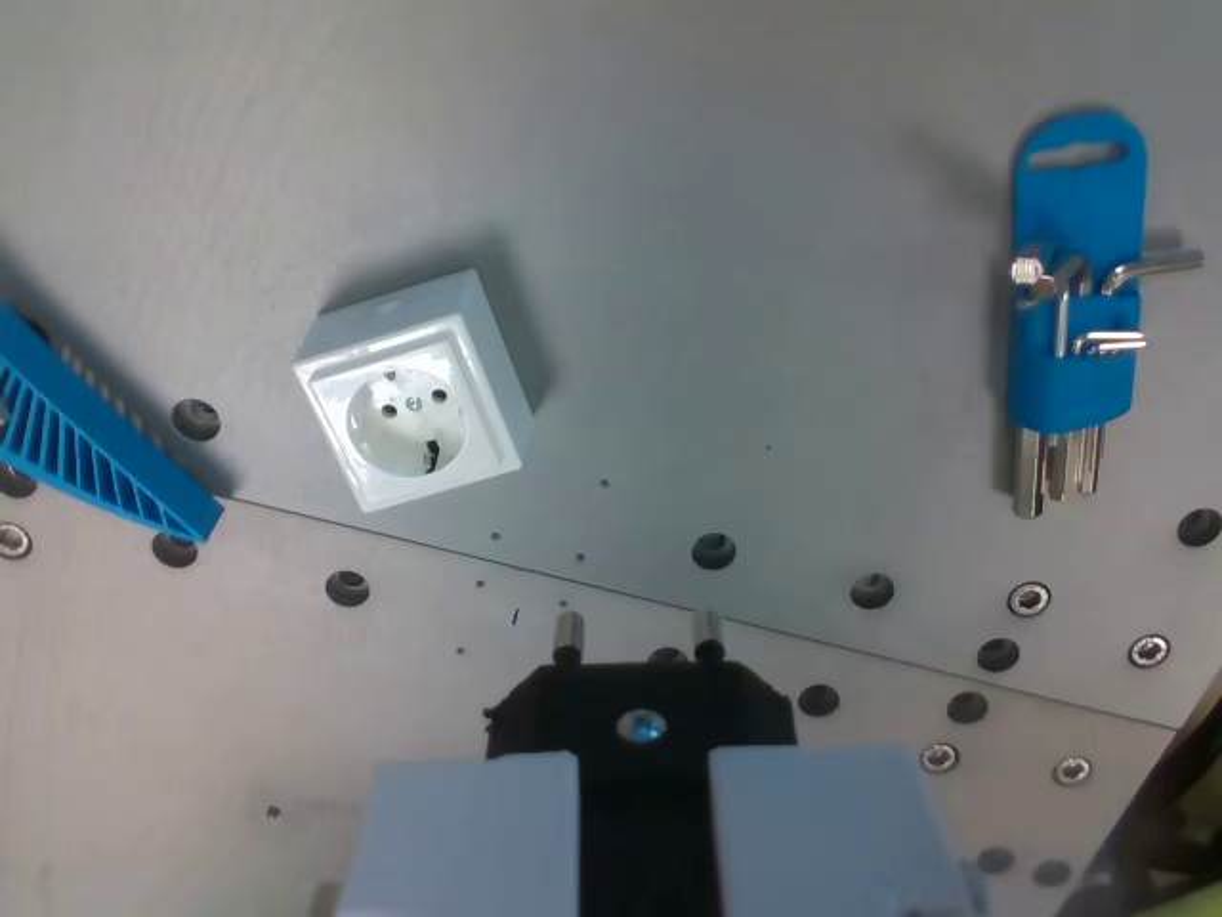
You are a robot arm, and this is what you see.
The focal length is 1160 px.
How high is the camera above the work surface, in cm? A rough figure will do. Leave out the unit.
40
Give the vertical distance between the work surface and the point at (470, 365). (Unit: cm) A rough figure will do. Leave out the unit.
4
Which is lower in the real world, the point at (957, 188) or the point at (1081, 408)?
point at (957, 188)
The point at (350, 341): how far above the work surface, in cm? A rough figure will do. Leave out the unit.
4
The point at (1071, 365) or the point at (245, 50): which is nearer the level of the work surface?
point at (245, 50)
